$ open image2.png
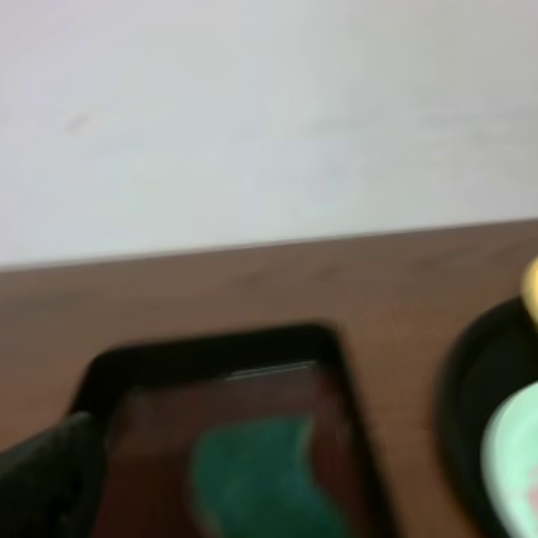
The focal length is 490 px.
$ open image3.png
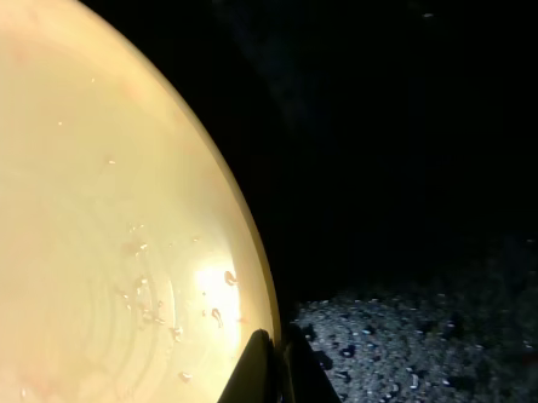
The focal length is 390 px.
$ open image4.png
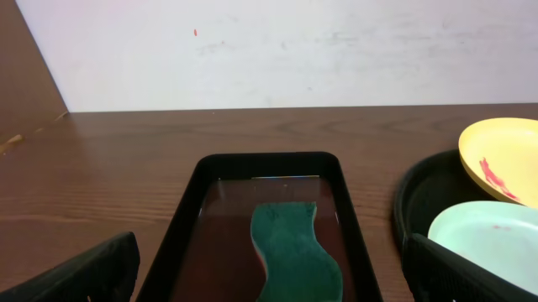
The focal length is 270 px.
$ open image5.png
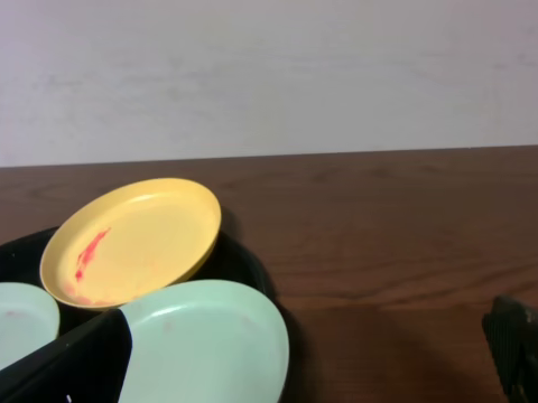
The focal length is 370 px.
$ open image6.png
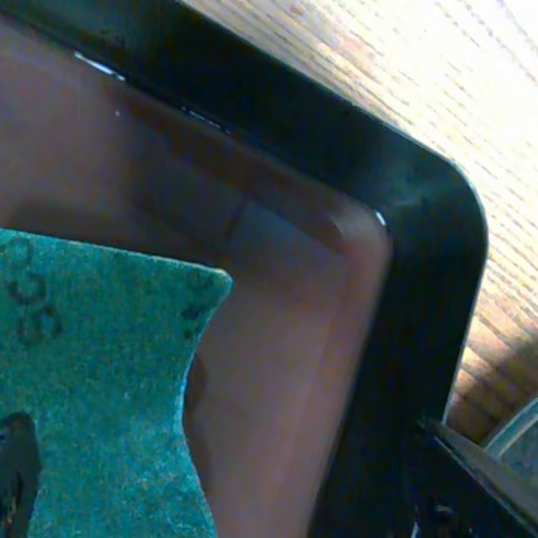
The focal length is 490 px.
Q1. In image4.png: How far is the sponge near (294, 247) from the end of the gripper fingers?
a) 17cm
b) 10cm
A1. a)

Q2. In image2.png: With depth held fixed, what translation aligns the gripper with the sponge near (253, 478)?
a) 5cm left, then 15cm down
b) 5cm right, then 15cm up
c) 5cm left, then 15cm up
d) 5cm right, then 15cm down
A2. a)

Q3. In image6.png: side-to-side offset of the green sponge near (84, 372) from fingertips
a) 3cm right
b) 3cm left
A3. b)

